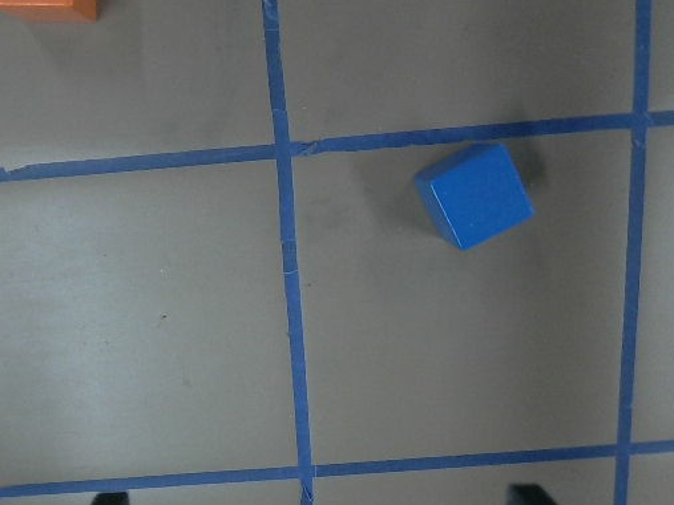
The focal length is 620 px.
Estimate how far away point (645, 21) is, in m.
0.391
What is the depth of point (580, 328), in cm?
43.6
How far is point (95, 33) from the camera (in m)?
0.398
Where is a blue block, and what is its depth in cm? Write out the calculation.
Location: (475, 196)
Endpoints: (430, 216), (519, 173)
Size in pixels = √((519 − 430)² + (216 − 173)²) = 99 px
Real size ≈ 5.9 cm
Depth = focal length × real size ÷ size in pixels = 620 × 5.9 ÷ 99 = 36.9 cm
